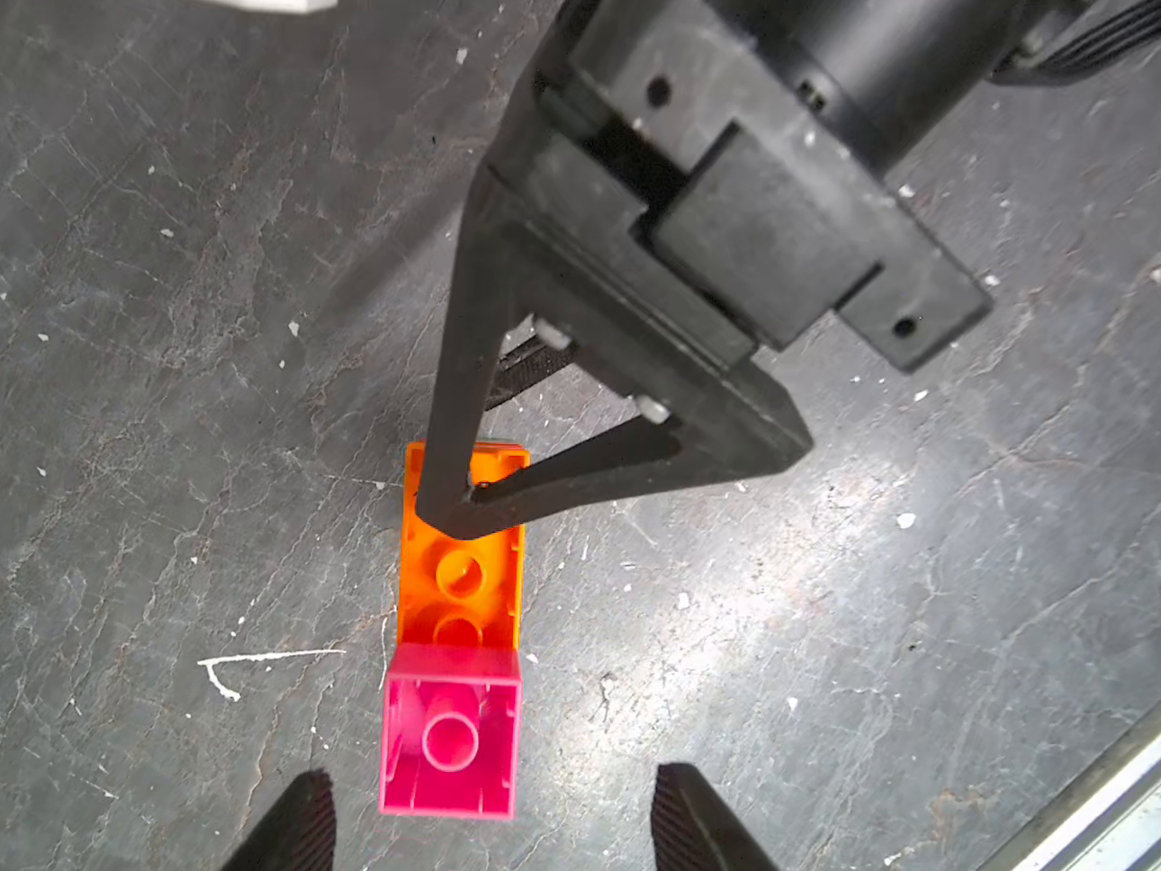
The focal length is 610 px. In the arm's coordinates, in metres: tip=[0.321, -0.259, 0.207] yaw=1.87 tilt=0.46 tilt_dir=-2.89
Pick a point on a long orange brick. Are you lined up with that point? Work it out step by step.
Long orange brick: at (460, 570)
Going straight down, the gripper lands at: (489, 699)
Error right in the picture ≈ -0.008 m
Error up in the picture ≈ 0.025 m
Picture right, in the arm's axes = (cos(yaw), sin(yaw)) = (cos(1.87), sin(1.87)) = (-0.295, 0.956)
Picture up, in the arm's axes = (-sin(yaw), cos(yaw)) = (-0.956, -0.295)
Move = error right * picture right + error up * picture up = -0.008 * (-0.295, 0.956) + 0.025 * (-0.956, -0.295) = (-0.022, -0.015) m
New position = tip + move = (0.321, -0.259) + (-0.022, -0.015) = (0.299, -0.274) m
Distance to move = sqrt((-0.022)^2 + (-0.015)^2) = 0.027 m
Lined up (within 0.02 m)? 0.027 >= 0.02, so no
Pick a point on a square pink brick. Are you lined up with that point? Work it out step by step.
Square pink brick: at (448, 738)
Going straight down, the gripper lands at: (489, 699)
Error right in the picture ≈ -0.010 m
Error up in the picture ≈ -0.007 m
Picture right, in the arm's axes = (cos(yaw), sin(yaw)) = (cos(1.87), sin(1.87)) = (-0.295, 0.956)
Picture up, in the arm's axes = (-sin(yaw), cos(yaw)) = (-0.956, -0.295)
Move = error right * picture right + error up * picture up = -0.010 * (-0.295, 0.956) + (-0.007) * (-0.956, -0.295) = (0.010, -0.007) m
New position = tip + move = (0.321, -0.259) + (0.010, -0.007) = (0.331, -0.266) m
Distance to move = sqrt(0.010^2 + (-0.007)^2) = 0.012 m
Lined up (within 0.02 m)? 0.012 < 0.02, so yes
